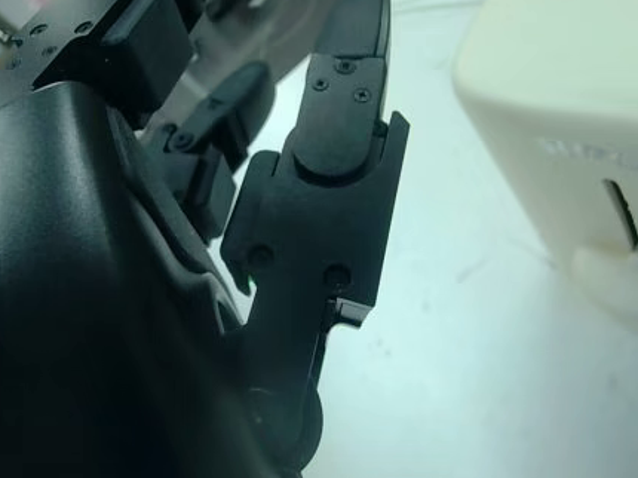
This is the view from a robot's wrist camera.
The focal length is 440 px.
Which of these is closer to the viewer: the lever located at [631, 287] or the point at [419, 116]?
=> the lever located at [631, 287]
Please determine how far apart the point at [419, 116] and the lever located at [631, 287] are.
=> roughly 236 mm
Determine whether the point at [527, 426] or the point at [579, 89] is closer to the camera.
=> the point at [579, 89]
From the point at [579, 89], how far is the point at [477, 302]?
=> roughly 176 mm
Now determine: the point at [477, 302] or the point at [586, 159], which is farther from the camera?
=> the point at [477, 302]
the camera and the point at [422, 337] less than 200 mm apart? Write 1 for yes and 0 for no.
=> 0
